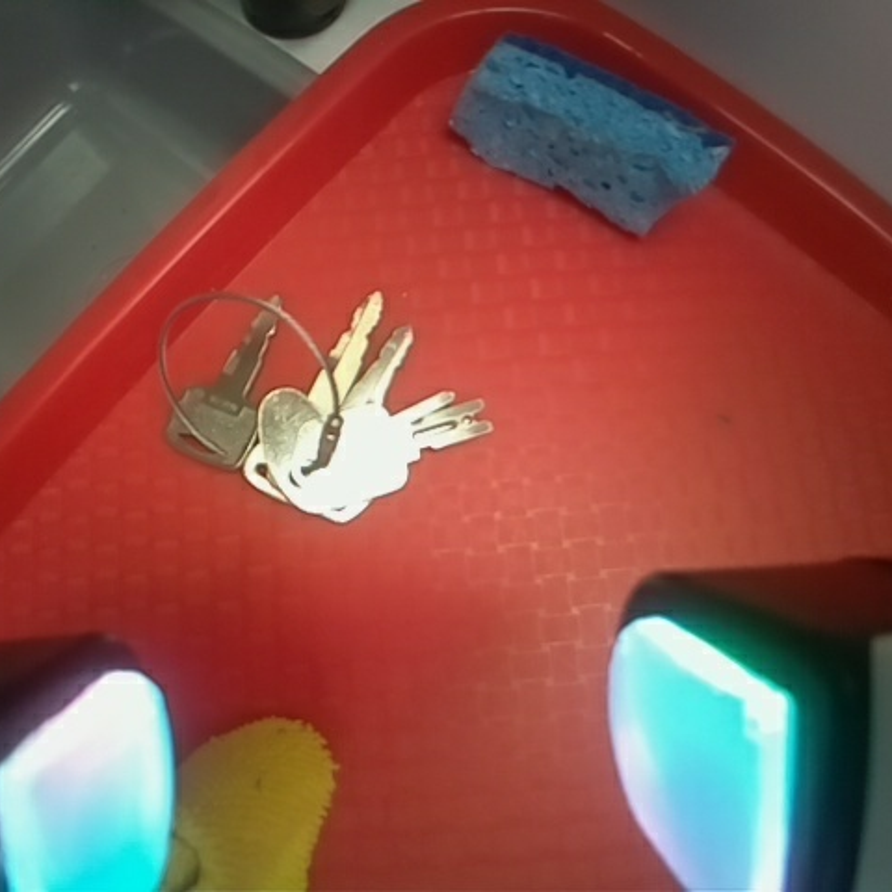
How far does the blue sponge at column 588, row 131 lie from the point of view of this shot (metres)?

0.148

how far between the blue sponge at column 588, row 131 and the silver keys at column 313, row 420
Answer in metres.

0.099

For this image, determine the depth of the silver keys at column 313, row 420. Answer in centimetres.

15.3

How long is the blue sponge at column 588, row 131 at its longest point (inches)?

2.5

